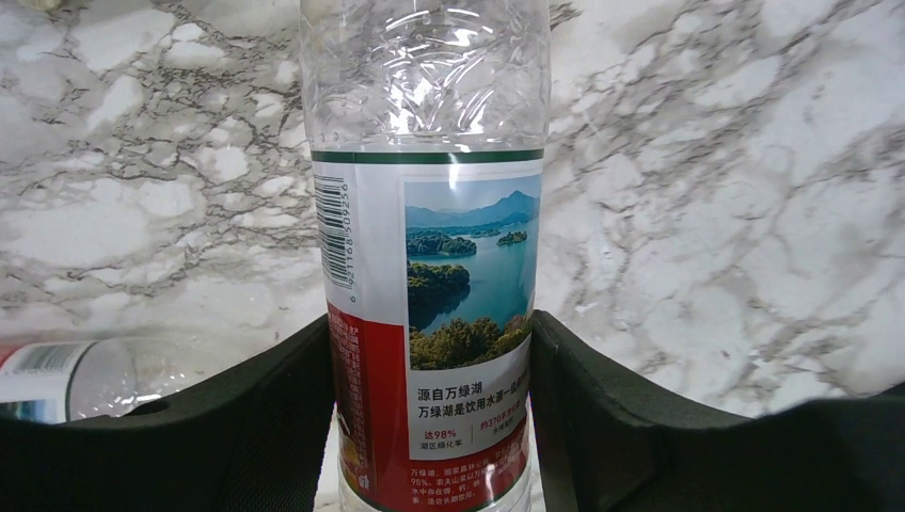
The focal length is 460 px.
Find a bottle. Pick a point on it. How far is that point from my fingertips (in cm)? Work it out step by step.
Where the fingertips would meet: at (434, 319), depth ≈ 14.9 cm
Bottle: at (425, 69), depth ≈ 9.7 cm
Forward = object depth - fingertip depth = 9.7 - 14.9 = -5.2 cm
Right of the fingertips ≈ 0.1 cm
Down from the fingertips ≈ -5.9 cm
Total distance = sqrt(forward^2 + right^2 + down^2) = sqrt((-5.2)^2 + 0.1^2 + (-5.9)^2) = 7.9 cm
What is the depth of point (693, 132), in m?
0.343
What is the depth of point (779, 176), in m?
0.359
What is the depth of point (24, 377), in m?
0.240
